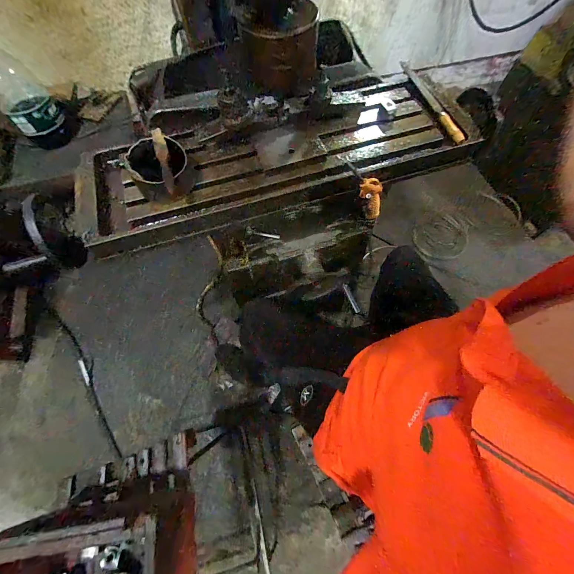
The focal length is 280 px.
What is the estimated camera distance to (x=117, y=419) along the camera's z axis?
1160mm

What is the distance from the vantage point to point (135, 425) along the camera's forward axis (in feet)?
3.781

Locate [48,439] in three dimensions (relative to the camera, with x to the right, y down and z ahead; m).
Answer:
(-1.032, 0.660, 1.223)

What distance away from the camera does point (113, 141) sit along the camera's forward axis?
1.317m

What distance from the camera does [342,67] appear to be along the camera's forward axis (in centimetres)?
62.8

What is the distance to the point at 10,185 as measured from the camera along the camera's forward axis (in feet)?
3.899

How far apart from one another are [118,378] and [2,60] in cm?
122.8

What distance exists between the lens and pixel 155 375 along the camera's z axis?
1263 mm

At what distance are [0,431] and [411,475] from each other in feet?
5.398

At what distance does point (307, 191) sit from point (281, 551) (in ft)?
3.869

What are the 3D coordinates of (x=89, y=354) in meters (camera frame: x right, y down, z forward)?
(-0.896, 0.306, 1.286)

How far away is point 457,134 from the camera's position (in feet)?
1.915

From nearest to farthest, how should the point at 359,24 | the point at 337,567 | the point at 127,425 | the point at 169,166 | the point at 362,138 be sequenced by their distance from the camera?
the point at 169,166, the point at 362,138, the point at 337,567, the point at 127,425, the point at 359,24

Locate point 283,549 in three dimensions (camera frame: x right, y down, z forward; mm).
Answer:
(-11, 910, 981)

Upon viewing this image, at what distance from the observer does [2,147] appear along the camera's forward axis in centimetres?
112.8

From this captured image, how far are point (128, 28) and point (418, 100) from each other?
4.536 ft

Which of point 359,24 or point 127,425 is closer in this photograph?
point 127,425

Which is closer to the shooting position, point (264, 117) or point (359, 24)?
point (264, 117)

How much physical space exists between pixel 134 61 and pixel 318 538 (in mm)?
2226

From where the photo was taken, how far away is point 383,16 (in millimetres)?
1622

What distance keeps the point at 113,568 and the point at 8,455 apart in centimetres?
118.2

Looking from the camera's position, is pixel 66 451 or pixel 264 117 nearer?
pixel 264 117

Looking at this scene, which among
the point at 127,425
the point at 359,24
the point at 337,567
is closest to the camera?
the point at 337,567
